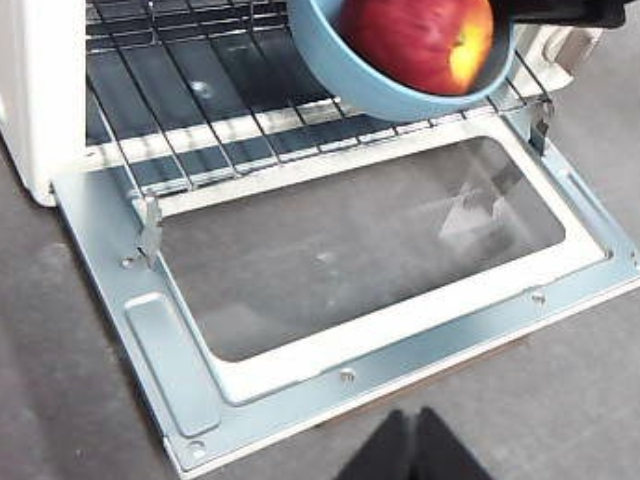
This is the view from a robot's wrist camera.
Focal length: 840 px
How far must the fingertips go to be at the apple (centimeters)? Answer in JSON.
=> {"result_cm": 31.0}
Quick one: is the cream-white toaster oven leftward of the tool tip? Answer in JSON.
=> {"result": true}
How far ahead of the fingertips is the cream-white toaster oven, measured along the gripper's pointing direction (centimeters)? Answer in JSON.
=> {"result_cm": 33.7}
